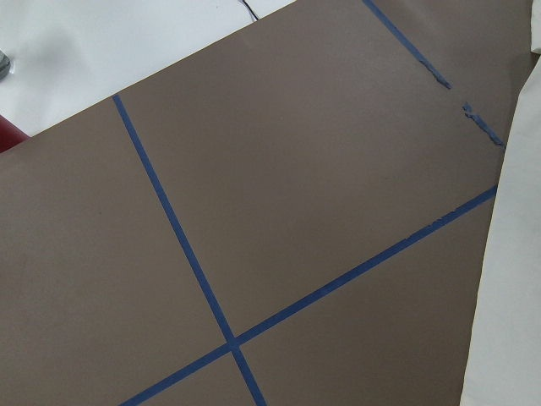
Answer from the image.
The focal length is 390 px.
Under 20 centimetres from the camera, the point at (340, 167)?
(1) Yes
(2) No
(2)
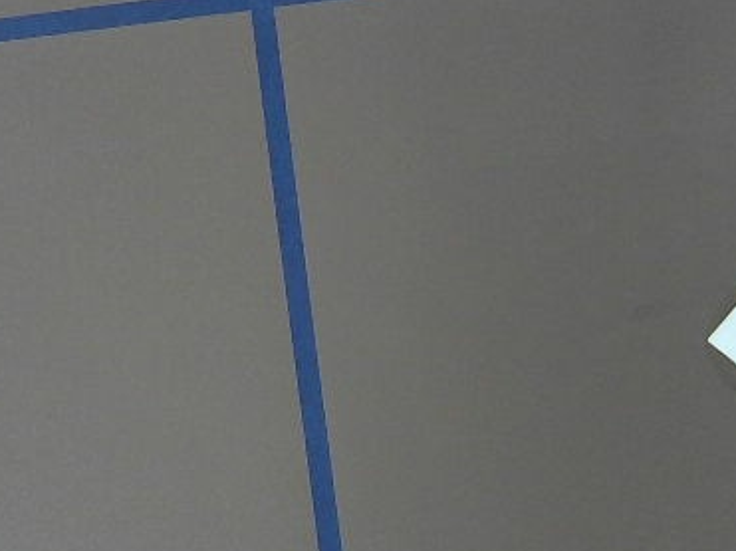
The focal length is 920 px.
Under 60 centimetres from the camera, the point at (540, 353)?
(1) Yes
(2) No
(1)
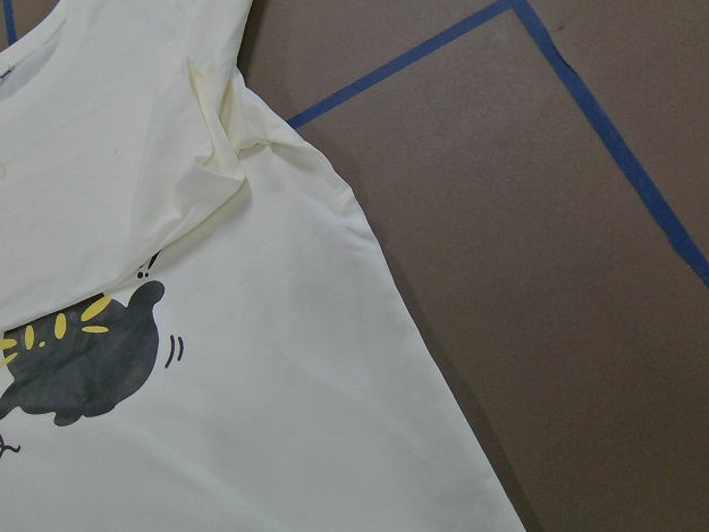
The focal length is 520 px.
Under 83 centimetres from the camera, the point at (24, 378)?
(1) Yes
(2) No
(1)
